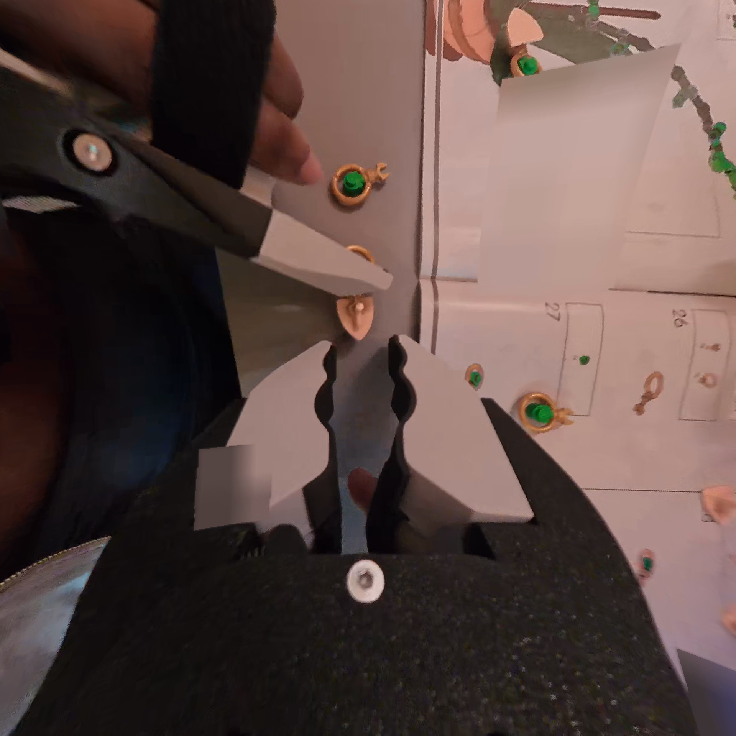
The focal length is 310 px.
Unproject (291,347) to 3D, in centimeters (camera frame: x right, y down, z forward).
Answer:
(-3.7, -1.0, 14.7)

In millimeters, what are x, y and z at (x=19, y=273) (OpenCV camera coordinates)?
(-194, -52, 172)

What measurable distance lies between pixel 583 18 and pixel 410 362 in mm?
209

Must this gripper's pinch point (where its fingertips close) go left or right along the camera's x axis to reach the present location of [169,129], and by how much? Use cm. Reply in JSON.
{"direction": "left", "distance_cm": 4.7}

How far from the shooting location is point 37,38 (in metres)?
0.065

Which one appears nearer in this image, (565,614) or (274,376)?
(565,614)

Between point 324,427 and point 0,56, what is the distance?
10.3cm

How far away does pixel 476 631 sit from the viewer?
4.4 cm

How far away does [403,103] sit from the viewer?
15.4 cm

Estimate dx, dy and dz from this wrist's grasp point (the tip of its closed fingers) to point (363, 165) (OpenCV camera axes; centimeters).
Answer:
(-0.1, -8.9, 0.8)

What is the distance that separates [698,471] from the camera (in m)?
0.153

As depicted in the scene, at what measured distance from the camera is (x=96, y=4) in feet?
0.203

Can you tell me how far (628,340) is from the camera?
0.147 metres

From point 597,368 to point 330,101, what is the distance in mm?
184

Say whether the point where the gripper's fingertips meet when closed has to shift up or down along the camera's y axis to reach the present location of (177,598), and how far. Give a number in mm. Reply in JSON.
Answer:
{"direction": "down", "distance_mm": 46}

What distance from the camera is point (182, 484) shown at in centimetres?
6.8

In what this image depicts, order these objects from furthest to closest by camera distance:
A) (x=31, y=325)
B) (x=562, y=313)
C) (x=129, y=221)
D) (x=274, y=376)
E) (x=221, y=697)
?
(x=129, y=221) > (x=31, y=325) > (x=562, y=313) > (x=274, y=376) > (x=221, y=697)

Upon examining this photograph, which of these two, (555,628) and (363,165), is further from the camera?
(363,165)

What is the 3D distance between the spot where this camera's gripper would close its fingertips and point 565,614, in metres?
0.112

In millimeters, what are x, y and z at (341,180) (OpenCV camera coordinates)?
(-13, -91, 150)

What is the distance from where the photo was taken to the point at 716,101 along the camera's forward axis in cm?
16.1

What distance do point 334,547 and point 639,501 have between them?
0.492 feet

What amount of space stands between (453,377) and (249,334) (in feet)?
0.320

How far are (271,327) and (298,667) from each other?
12.7 cm

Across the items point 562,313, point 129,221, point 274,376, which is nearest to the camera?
point 274,376

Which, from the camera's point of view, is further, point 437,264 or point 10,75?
point 437,264

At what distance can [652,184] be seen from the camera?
0.157 m
